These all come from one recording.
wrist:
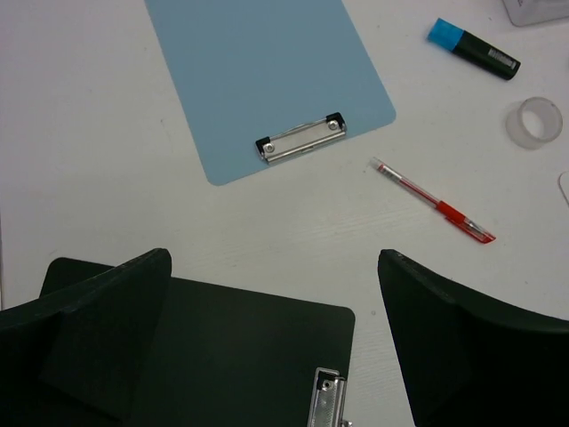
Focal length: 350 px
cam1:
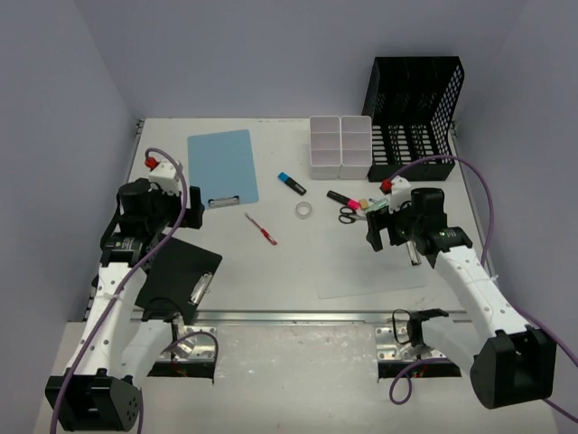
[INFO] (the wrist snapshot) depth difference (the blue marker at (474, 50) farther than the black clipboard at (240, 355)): 0.051 m
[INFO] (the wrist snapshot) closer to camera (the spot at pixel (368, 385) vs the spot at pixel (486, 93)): the spot at pixel (368, 385)
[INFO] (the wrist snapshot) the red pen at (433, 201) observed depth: 0.357 m
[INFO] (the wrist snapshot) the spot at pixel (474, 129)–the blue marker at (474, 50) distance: 0.088 m
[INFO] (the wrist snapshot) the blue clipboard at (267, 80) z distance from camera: 0.386 m
